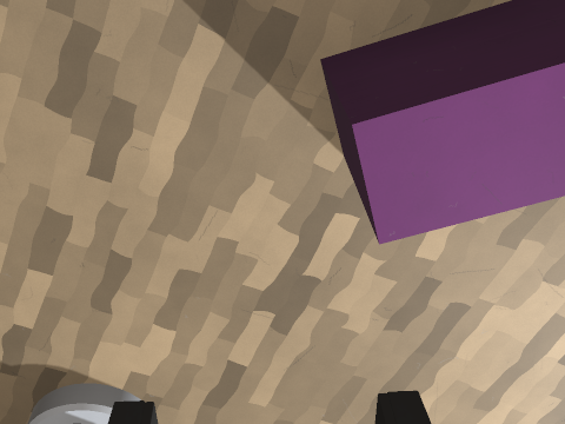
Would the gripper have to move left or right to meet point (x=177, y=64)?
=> left
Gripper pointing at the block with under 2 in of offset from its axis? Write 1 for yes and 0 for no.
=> 0
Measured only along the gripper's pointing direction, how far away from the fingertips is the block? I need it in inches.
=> 5 in
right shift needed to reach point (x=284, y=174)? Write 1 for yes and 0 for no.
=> 1
